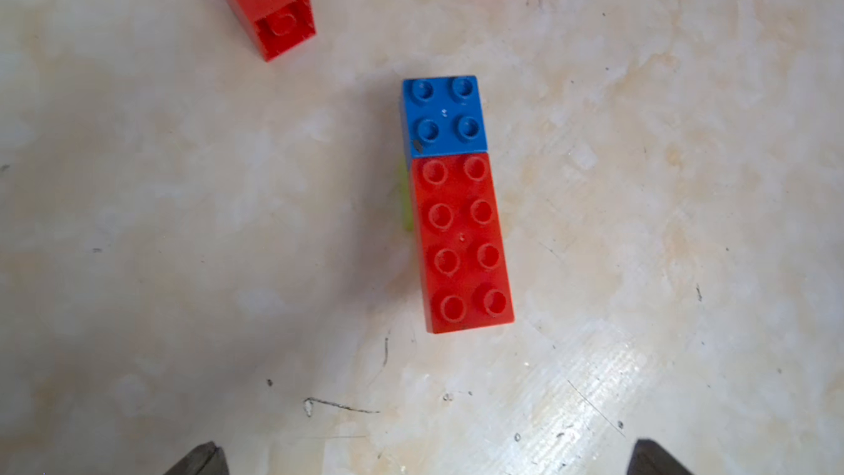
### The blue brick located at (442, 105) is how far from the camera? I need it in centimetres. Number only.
17.2

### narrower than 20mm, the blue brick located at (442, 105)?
No.

